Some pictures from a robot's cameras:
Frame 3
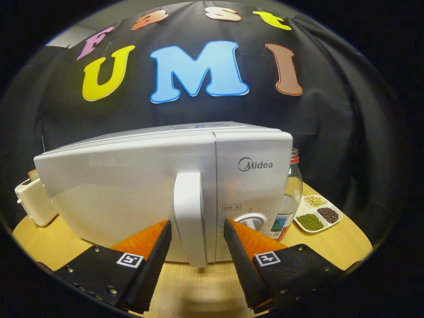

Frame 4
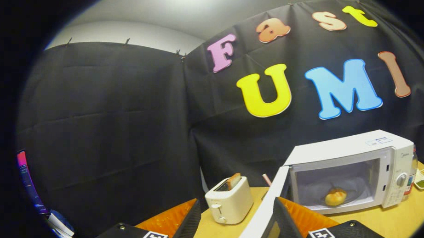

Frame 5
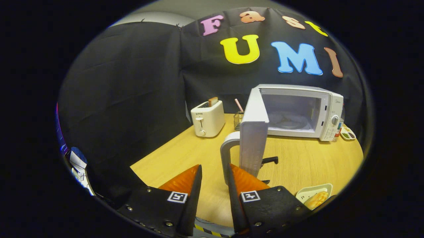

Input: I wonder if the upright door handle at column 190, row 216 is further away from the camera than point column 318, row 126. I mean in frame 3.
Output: nope
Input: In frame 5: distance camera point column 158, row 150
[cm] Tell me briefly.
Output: Roughly 51 centimeters.
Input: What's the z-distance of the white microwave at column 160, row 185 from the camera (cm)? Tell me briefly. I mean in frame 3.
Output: Close to 11 centimeters.
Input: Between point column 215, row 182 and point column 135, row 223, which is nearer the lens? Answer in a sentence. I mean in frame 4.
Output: Point column 135, row 223 is closer.
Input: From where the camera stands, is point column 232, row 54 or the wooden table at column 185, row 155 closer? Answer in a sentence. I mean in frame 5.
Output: It's the wooden table at column 185, row 155.
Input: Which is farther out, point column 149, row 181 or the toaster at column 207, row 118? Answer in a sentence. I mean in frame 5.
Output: The toaster at column 207, row 118 is further away.
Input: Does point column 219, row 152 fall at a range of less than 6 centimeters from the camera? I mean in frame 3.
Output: nope
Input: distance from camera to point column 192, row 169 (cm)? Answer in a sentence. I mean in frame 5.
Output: It's 12 centimeters away.
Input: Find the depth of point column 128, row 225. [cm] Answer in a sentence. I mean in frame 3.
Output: It's 13 centimeters away.
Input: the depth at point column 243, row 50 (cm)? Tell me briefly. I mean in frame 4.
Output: Estimated at 89 centimeters.
